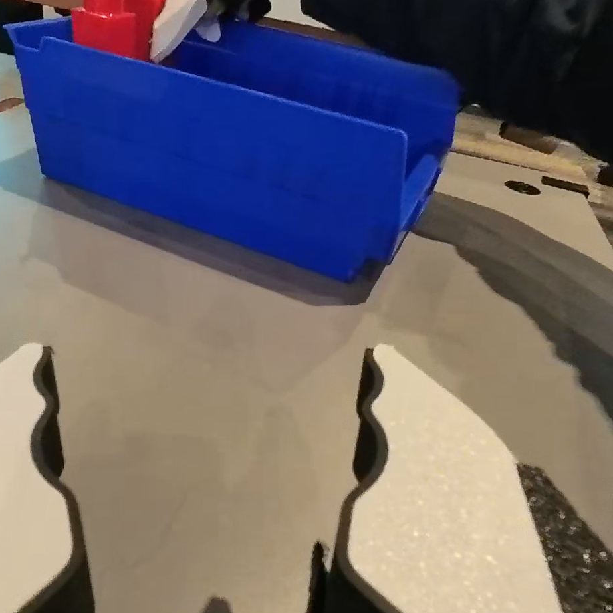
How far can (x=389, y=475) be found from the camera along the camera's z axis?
8.8 cm

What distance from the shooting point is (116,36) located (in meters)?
0.376

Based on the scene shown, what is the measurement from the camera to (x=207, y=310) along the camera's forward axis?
0.318 metres

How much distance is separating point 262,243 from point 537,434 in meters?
0.207

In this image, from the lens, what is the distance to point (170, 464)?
0.216 m

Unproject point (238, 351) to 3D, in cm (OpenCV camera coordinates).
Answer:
(-4.0, 2.7, 29.2)

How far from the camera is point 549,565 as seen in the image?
7.5 cm

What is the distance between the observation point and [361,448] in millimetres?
107

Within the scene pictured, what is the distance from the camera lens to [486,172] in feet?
2.125

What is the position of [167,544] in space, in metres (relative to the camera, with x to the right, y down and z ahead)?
(-0.053, 0.091, 0.184)

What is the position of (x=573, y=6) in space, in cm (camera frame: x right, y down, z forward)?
(15.8, -18.1, 40.8)

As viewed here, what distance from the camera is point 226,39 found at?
514 millimetres

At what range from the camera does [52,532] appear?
67mm
